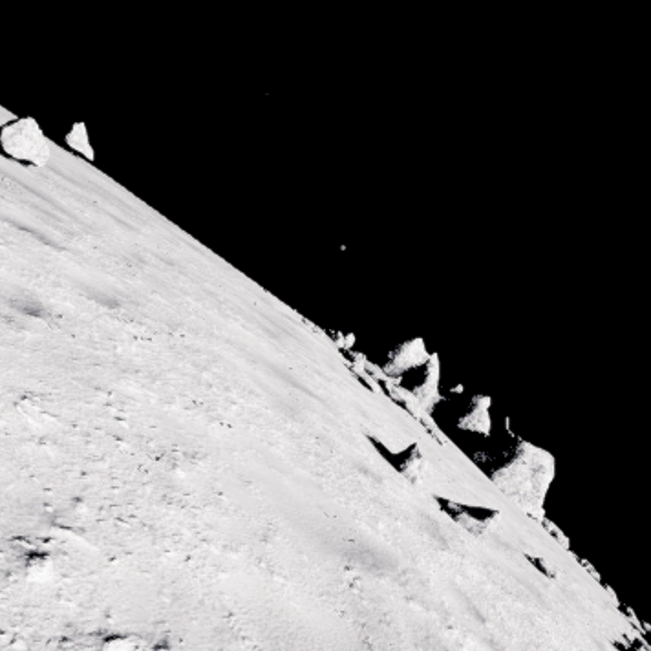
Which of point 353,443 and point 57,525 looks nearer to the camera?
point 57,525

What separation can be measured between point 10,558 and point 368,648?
1.84 metres

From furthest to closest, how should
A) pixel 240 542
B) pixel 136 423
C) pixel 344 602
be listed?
pixel 136 423, pixel 344 602, pixel 240 542

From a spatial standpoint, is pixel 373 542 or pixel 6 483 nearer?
pixel 6 483

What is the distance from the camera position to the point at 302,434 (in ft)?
19.4

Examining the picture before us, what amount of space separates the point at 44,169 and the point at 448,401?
22254 mm

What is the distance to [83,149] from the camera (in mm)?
14143

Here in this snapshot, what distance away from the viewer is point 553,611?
6908mm

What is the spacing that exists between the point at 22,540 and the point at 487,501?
11.8m

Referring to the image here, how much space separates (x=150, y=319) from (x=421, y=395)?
2222cm

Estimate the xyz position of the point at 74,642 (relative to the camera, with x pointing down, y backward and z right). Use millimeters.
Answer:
(941, -1625, -741)

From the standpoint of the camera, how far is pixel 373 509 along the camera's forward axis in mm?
5270

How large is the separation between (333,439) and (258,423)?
181 centimetres

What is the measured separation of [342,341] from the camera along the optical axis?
20.8m

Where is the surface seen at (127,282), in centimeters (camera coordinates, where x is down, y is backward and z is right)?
(-41, -660, -215)

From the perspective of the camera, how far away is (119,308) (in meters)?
5.48

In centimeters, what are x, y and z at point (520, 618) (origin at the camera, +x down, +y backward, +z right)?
(297, -545, 197)

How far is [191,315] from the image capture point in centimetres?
732

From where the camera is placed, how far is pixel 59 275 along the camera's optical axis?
5155 mm

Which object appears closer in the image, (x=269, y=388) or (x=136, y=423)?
(x=136, y=423)

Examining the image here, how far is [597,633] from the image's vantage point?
7.78 m

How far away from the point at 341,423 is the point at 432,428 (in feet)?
36.4

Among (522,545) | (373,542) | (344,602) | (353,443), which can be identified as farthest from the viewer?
(522,545)
